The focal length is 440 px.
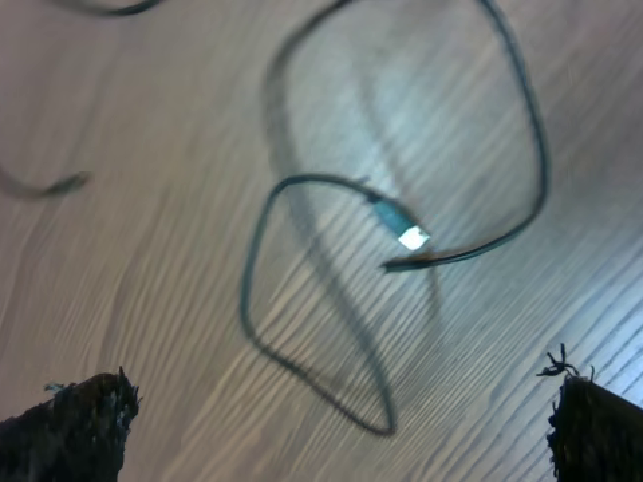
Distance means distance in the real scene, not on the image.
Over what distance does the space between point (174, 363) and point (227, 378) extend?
51 millimetres

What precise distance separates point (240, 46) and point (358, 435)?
29.9 cm

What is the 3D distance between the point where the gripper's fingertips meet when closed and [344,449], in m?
0.281

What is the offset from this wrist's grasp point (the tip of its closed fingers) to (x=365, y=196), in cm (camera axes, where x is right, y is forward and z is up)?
(2.4, 19.8, 6.5)

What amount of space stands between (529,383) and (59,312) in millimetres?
404

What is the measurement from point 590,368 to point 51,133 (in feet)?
1.456

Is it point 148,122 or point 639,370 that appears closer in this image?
point 639,370

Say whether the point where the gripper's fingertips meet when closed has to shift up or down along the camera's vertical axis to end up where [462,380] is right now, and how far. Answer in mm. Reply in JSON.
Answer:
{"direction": "down", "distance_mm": 63}

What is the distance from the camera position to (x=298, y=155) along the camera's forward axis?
0.302 m

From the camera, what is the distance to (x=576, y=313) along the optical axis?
26.3cm

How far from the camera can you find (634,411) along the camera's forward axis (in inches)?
2.81

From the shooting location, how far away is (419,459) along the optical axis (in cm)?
32.2

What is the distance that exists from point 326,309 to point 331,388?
6.4cm

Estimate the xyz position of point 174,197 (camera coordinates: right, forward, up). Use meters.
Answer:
(-0.113, 0.344, 0.034)

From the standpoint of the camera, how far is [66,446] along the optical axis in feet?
0.250

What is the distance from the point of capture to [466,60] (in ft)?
0.832

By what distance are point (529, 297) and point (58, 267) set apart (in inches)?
15.43

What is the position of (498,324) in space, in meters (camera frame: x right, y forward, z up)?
(0.118, 0.281, -0.055)

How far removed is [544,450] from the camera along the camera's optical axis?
0.947ft

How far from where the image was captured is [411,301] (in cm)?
29.8

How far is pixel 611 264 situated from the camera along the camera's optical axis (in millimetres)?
250

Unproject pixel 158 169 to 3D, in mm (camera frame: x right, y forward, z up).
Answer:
(-125, 344, 56)

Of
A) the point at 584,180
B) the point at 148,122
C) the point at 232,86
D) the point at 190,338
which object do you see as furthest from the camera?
the point at 190,338

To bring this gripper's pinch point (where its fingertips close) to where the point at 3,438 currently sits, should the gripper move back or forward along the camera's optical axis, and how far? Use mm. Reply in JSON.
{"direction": "back", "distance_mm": 29}

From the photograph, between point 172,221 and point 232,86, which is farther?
point 172,221

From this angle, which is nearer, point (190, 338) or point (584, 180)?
point (584, 180)

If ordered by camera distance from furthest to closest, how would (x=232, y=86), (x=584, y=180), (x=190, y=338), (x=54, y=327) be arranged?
(x=54, y=327) → (x=190, y=338) → (x=232, y=86) → (x=584, y=180)
